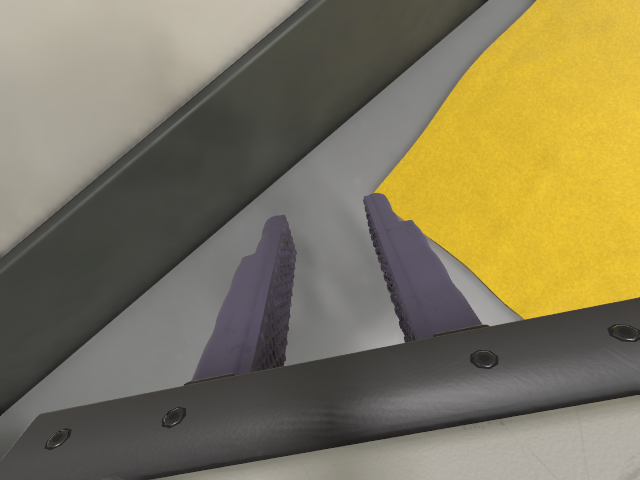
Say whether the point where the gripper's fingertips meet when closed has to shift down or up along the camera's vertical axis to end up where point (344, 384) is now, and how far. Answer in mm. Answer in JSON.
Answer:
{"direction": "down", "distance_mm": 34}

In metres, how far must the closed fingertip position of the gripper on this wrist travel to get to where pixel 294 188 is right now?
0.164

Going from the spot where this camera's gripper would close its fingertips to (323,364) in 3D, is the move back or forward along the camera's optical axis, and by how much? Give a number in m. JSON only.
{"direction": "back", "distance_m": 0.131}

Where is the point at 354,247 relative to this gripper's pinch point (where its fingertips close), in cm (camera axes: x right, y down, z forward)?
(2.6, 1.5, 14.0)

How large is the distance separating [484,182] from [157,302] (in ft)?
1.039

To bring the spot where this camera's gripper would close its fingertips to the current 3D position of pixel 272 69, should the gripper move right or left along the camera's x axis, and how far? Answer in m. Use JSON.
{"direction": "left", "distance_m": 0.034}

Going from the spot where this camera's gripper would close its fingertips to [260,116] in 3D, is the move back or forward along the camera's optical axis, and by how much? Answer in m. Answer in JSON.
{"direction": "forward", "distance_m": 0.064}

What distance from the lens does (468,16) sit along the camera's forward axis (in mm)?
378

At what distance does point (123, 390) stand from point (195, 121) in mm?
261

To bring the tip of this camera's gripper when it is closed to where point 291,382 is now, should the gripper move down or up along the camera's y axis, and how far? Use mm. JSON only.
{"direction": "down", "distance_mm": 35}

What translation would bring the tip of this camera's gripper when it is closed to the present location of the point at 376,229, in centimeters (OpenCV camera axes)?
(1.8, 0.3, -4.9)

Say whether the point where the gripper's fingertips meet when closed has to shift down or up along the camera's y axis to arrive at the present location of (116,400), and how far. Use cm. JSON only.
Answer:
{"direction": "down", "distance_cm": 4.2}

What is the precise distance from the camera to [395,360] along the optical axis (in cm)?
7.4

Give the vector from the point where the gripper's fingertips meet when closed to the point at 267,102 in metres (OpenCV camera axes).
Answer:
(-0.041, -0.086, 0.056)

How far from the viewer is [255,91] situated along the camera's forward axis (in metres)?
0.246

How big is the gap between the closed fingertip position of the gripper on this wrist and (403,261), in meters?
0.085

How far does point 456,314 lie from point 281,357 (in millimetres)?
60

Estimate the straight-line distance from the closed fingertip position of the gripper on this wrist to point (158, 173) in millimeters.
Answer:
118

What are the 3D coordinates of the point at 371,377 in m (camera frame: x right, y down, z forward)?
(0.009, 0.025, 0.071)

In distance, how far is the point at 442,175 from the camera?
0.346 m
